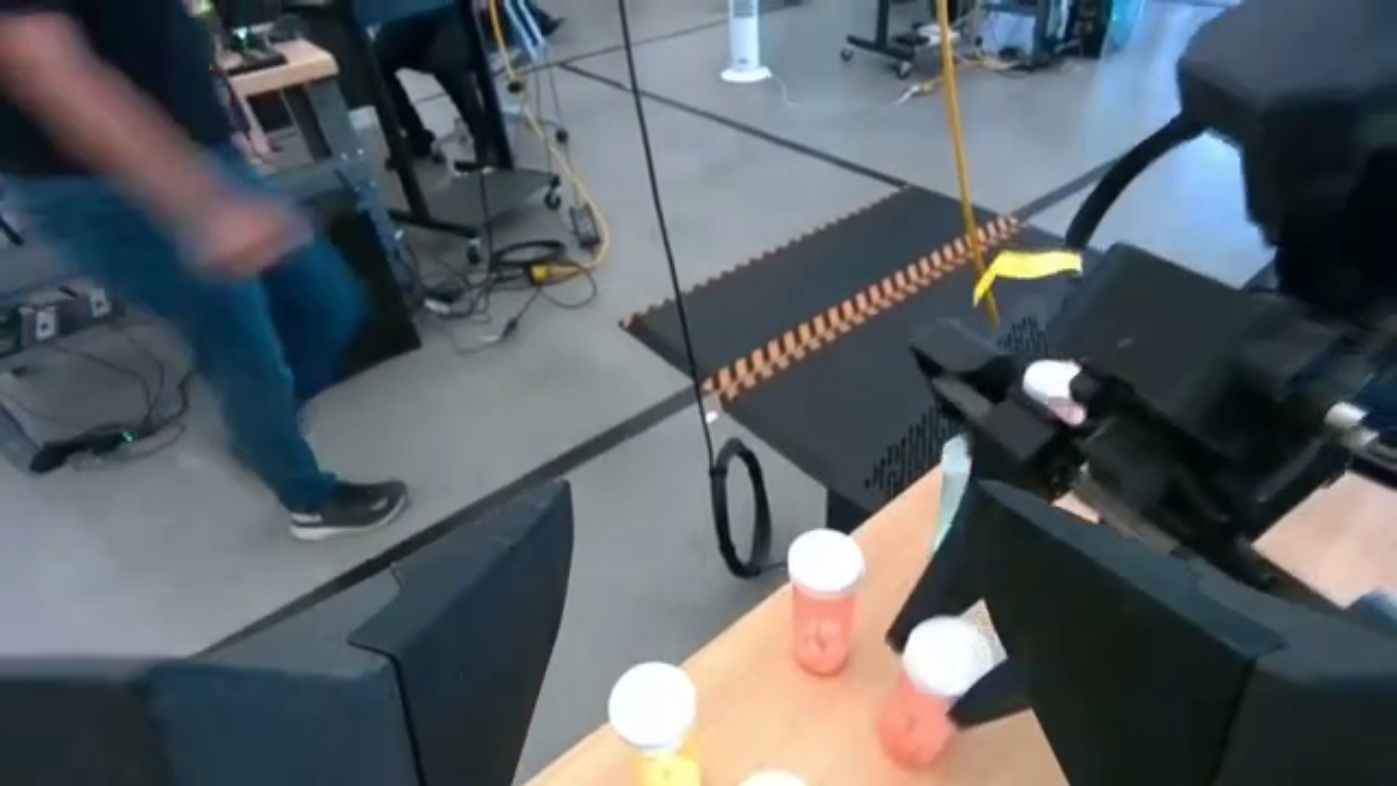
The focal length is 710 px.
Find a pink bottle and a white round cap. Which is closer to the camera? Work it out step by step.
Pink bottle: at (821, 557), depth ~ 25.1 cm
White round cap: at (651, 706), depth ~ 21.1 cm
Comparison: 21.1 < 25.1
Answer: white round cap
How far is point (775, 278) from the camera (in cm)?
243.7
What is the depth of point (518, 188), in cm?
299.1
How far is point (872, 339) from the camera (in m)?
2.112
